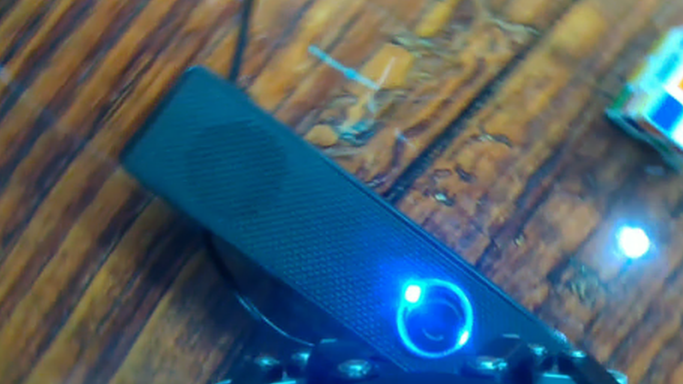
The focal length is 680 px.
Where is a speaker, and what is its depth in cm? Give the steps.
Pixel: (212, 155)
Edges: (307, 298), (381, 200)
Size in pixels = sqrt((381 - 307)^2 + (298 - 200)^2) = 123 px
Physical size ≈ 5.6 cm
Depth = focal length * physical size / size in pixels = 680 * 5.6 / 123 = 31.0 cm
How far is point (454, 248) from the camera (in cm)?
37.6
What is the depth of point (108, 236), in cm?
36.4
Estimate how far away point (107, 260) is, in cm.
36.4
